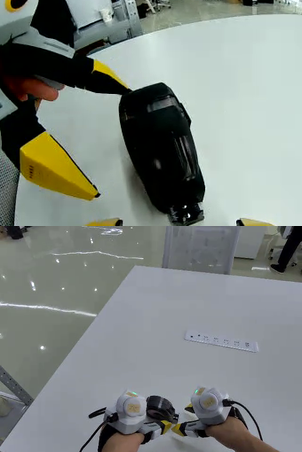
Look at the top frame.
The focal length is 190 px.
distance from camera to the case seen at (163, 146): 12.0 centimetres
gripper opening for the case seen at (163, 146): 4.5 centimetres
